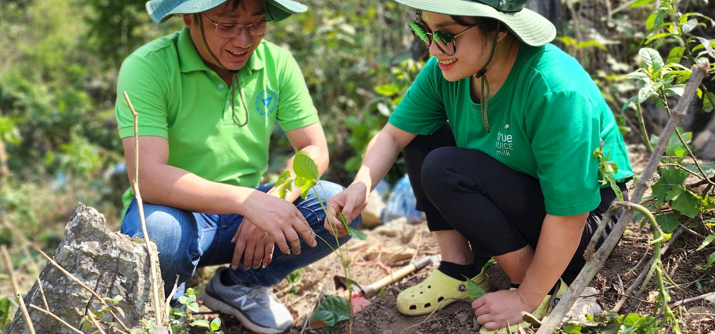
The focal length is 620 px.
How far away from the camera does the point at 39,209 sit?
265 inches

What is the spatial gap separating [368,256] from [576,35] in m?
1.59

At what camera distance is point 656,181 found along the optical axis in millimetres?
1923

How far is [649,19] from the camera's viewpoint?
2.10m

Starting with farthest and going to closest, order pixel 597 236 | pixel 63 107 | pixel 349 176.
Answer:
1. pixel 63 107
2. pixel 349 176
3. pixel 597 236

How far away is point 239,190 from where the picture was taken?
6.44 ft

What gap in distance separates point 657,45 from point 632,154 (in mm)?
776

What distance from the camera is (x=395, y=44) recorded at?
4.96 metres

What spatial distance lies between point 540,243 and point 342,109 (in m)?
3.81

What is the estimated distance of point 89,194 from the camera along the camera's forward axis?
6.86 meters

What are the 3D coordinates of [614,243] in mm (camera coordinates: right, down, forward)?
(583, 173, 1413)

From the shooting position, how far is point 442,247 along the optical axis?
2.16m

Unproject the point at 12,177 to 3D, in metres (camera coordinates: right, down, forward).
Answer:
(-4.69, 0.15, 8.34)

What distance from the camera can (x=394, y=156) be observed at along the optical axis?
2101mm

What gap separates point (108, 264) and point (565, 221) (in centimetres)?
123

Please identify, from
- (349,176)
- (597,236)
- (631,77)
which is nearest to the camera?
(597,236)

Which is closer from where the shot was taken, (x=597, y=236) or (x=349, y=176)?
(x=597, y=236)

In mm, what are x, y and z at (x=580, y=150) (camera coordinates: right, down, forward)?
(570, -43, 1587)

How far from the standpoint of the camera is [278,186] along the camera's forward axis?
1.96 meters

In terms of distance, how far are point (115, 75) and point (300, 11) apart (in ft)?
33.0

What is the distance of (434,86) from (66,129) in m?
8.32

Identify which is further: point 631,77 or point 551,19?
point 551,19

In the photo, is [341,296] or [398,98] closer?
[341,296]
